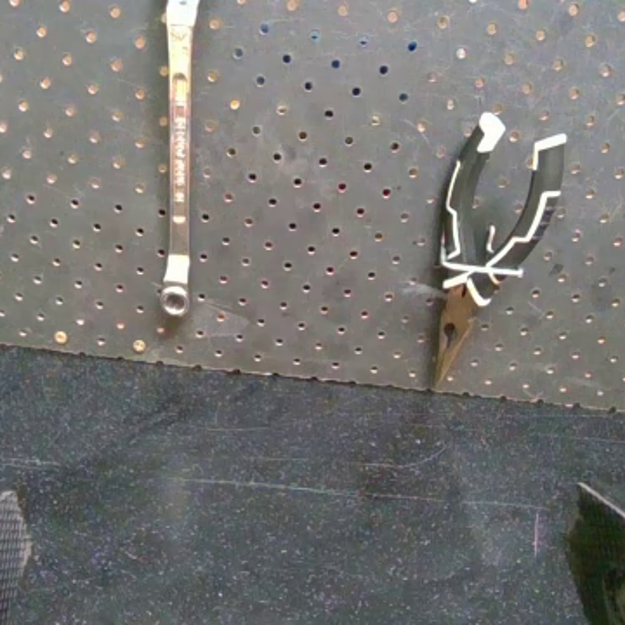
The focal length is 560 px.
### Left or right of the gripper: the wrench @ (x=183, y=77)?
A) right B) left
B

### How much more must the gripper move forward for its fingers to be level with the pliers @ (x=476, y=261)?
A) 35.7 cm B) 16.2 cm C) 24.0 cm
C

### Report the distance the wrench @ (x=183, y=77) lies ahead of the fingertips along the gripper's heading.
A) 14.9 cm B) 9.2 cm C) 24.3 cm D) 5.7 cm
C

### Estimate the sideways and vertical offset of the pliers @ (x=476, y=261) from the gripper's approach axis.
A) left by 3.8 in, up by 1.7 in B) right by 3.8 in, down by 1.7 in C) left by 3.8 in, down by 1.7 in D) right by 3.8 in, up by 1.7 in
B

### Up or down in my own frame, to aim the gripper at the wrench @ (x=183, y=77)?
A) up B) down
A

